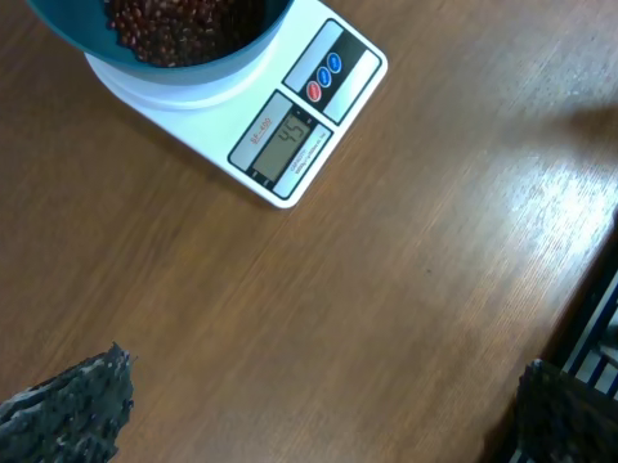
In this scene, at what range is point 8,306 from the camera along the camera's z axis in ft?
1.053

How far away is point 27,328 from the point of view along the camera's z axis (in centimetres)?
32.1

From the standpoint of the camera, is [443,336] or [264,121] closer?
[264,121]

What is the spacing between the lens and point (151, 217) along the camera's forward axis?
0.332 metres

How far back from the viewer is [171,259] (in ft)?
1.089

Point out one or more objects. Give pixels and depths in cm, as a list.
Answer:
- scale [299,129]: 32.6 cm

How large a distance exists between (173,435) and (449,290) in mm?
250

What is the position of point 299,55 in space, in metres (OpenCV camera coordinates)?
(-0.007, -0.136, 0.325)

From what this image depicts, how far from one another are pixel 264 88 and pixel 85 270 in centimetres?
19.5

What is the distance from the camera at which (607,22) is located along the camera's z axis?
37.5 centimetres

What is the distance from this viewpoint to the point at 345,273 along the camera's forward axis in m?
0.343

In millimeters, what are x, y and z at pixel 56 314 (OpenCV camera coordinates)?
(-190, 63, 323)

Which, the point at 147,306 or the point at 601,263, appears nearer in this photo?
the point at 147,306

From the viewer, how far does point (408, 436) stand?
0.341 metres

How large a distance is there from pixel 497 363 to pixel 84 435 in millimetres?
346

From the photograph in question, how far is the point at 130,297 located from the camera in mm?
328

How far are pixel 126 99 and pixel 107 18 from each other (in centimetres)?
5.4

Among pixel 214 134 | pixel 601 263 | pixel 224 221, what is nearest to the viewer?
pixel 214 134
